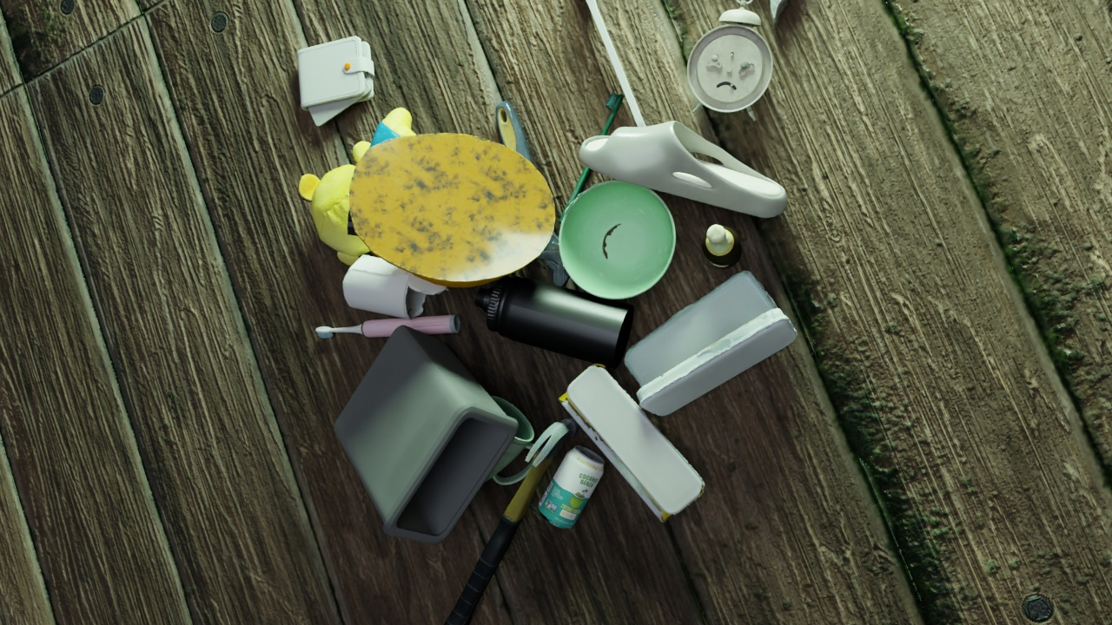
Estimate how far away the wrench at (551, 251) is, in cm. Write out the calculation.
Edge pixels: (501, 101), (561, 287)
Physical size across the view ≈ 26.7 cm
Apparent size = √((561 − 501)² + (287 − 101)²) = 195 px
Focal length ≈ 800 px
Distance from the camera = focal length × physical size ÷ apparent size = 800 × 26.7 ÷ 195 = 109.5 cm
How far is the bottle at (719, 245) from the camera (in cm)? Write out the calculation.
Edge pixels: (721, 224), (721, 268)
Physical size across the view ≈ 5.1 cm
Apparent size = 268 − 224 = 44 px
Distance from the camera = focal length × physical size ÷ apparent size = 800 × 5.1 ÷ 44 = 92.7 cm
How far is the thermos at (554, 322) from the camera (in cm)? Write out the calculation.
Edge pixels: (476, 295), (629, 339)
Physical size across the view ≈ 20.9 cm
Apparent size = √((629 − 476)² + (339 − 295)²) = 159 px
Distance from the camera = focal length × physical size ÷ apparent size = 800 × 20.9 ÷ 159 = 105.2 cm
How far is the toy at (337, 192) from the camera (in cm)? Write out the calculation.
Edge pixels: (299, 195), (411, 113)
Physical size across the view ≈ 19.5 cm
Apparent size = √((411 − 299)² + (195 − 113)²) = 139 px
Distance from the camera = focal length × physical size ÷ apparent size = 800 × 19.5 ÷ 139 = 112.2 cm
